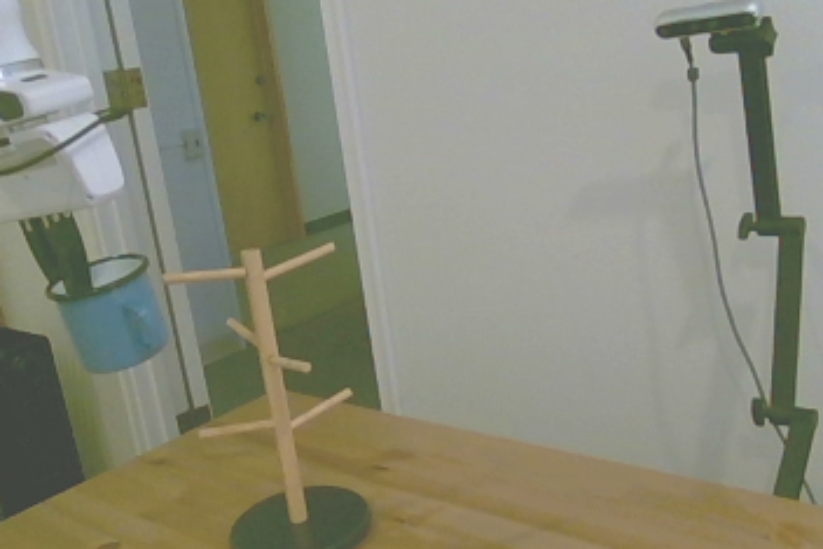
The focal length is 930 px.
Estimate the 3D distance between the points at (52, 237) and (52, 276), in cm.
4.3
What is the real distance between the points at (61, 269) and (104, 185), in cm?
11.2
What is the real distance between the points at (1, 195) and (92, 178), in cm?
12.4
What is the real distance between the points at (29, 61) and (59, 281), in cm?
19.0
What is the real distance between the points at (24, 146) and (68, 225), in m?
0.080
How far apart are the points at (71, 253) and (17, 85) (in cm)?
15.3
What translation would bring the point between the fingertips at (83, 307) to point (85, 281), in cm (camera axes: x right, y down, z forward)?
0.6, -2.3, -1.0
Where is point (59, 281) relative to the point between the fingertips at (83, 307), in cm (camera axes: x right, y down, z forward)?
-1.5, -2.3, -1.5
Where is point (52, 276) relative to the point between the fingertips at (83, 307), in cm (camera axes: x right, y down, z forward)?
-2.3, -2.7, -1.3
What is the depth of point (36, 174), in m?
0.768
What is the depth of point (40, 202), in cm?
77.9
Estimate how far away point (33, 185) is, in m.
0.775
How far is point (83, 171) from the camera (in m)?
0.734
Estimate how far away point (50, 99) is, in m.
0.727
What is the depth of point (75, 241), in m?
0.815
